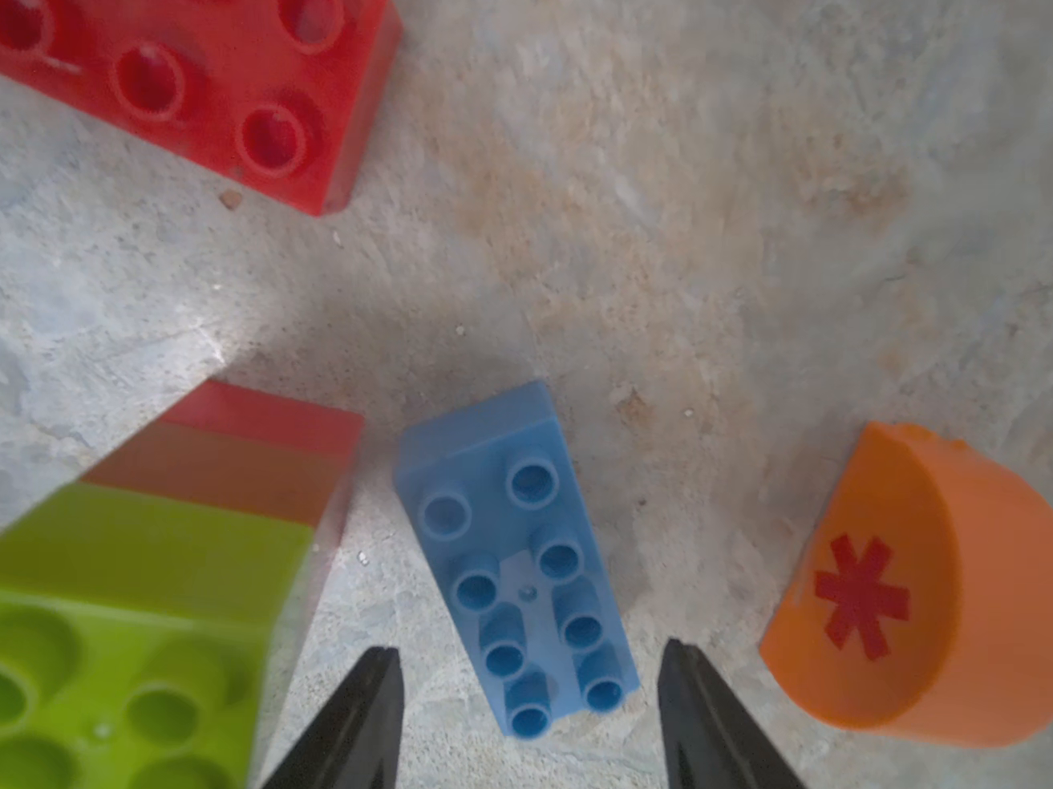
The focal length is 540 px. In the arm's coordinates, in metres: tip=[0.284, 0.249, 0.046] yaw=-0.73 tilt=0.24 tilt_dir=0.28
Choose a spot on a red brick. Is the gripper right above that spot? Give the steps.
Red brick: at (115, 10)
Spot straight below the gripper: (525, 628)
Offset right in the image ≈ -0.057 m
Offset up in the image ≈ 0.098 m
Image right, in the arm's axes = (cos(yaw), sin(yaw)) = (cos(-0.73), sin(-0.73)) = (0.745, -0.667)
Image up, in the arm's axes = (-sin(yaw), cos(yaw)) = (0.667, 0.745)
Move = offset right · image right + offset up · image up = -0.057 · (0.745, -0.667) + 0.098 · (0.667, 0.745) = (0.023, 0.111) m
Target = tip + move = (0.284, 0.249) + (0.023, 0.111) = (0.307, 0.360) m
Distance to move = √(0.023² + 0.111²) = 0.113 m
Lined up (within 0.02 m)? 0.113 ≥ 0.02, so no
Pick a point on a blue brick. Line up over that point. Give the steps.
Blue brick: at (514, 559)
Spot straight below the gripper: (525, 628)
Offset right in the image ≈ -0.003 m
Offset up in the image ≈ 0.014 m
Image right, in the arm's axes = (cos(yaw), sin(yaw)) = (cos(-0.73), sin(-0.73)) = (0.745, -0.667)
Image up, in the arm's axes = (-sin(yaw), cos(yaw)) = (0.667, 0.745)
Move = offset right · image right + offset up · image up = -0.003 · (0.745, -0.667) + 0.014 · (0.667, 0.745) = (0.007, 0.012) m
Target = tip + move = (0.284, 0.249) + (0.007, 0.012) = (0.291, 0.261) m
Distance to move = √(0.007² + 0.012²) = 0.014 m
Already lined up (within 0.02 m)? 0.014 < 0.02, so yes
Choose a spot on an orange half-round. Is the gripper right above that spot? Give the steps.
Orange half-round: at (949, 601)
Spot straight below the gripper: (525, 628)
Offset right in the image ≈ 0.079 m
Offset up in the image ≈ 0.006 m
Image right, in the arm's axes = (cos(yaw), sin(yaw)) = (cos(-0.73), sin(-0.73)) = (0.745, -0.667)
Image up, in the arm's axes = (-sin(yaw), cos(yaw)) = (0.667, 0.745)
Move = offset right · image right + offset up · image up = 0.079 · (0.745, -0.667) + 0.006 · (0.667, 0.745) = (0.063, -0.048) m
Target = tip + move = (0.284, 0.249) + (0.063, -0.048) = (0.347, 0.201) m
Distance to move = √(0.063² + (-0.048)²) = 0.079 m
Lined up (within 0.02 m)? 0.079 ≥ 0.02, so no
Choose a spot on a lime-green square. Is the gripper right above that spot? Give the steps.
Lime-green square: at (115, 643)
Spot straight below the gripper: (525, 628)
Offset right in the image ≈ -0.049 m
Offset up in the image ≈ 0.032 m (measured parallel to the ground, though from here the point appears below the landing spot)
Image right, in the arm's axes = (cos(yaw), sin(yaw)) = (cos(-0.73), sin(-0.73)) = (0.745, -0.667)
Image up, in the arm's axes = (-sin(yaw), cos(yaw)) = (0.667, 0.745)
Move = offset right · image right + offset up · image up = -0.049 · (0.745, -0.667) + 0.032 · (0.667, 0.745) = (-0.015, 0.057) m
Target = tip + move = (0.284, 0.249) + (-0.015, 0.057) = (0.269, 0.306) m
Distance to move = √((-0.015)² + 0.057²) = 0.059 m
Lined up (within 0.02 m)? 0.059 ≥ 0.02, so no
